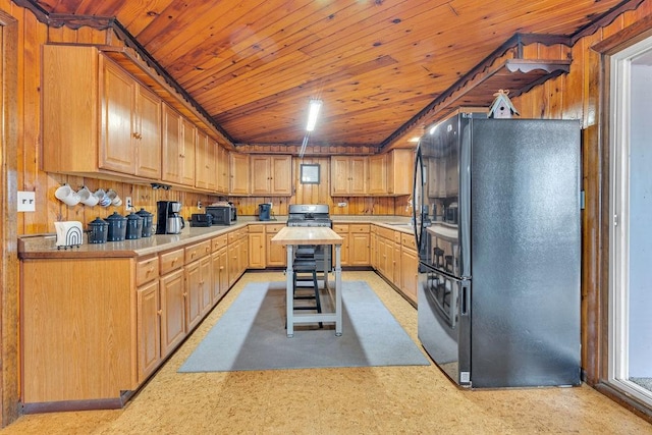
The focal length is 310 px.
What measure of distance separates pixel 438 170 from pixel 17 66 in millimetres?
2653

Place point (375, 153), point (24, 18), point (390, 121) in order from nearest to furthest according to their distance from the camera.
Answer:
point (24, 18), point (390, 121), point (375, 153)

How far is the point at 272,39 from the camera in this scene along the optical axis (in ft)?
7.08

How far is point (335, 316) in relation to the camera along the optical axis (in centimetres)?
278

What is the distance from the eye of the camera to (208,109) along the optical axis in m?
3.66

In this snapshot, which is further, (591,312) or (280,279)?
(280,279)

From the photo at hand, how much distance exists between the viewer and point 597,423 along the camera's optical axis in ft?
5.45

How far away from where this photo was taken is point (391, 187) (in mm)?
5453

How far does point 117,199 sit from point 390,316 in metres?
2.78

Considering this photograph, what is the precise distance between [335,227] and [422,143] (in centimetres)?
311

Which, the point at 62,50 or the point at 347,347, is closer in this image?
the point at 62,50

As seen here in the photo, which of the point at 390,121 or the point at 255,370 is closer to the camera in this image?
the point at 255,370

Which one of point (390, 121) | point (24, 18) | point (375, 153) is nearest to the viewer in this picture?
point (24, 18)

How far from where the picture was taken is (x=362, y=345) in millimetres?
2570

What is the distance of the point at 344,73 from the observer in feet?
8.98

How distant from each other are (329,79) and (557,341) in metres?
2.69

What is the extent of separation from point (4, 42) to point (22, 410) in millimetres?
2039

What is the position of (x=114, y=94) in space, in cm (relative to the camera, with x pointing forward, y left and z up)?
(209, 143, 83)

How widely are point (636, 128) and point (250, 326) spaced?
10.7ft

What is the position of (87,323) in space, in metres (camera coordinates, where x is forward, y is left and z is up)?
(1.80, 1.39, -0.62)

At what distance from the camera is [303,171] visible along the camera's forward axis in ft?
19.3

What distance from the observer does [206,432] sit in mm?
1596

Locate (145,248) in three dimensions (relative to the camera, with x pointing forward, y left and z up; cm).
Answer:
(196, 115, -19)
